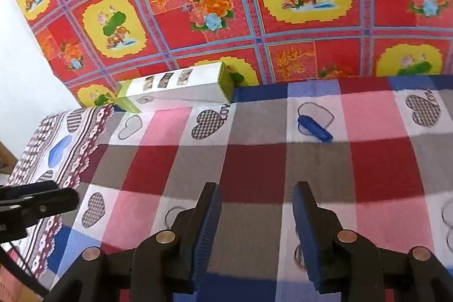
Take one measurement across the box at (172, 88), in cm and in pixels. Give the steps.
Real size ≈ 5.8 cm
Opposite edges: (170, 70), (175, 108)
Size in the image = √((175 - 170)² + (108 - 70)²) = 38 px
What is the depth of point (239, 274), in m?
0.201
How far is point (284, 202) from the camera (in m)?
0.243
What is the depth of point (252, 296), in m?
0.185
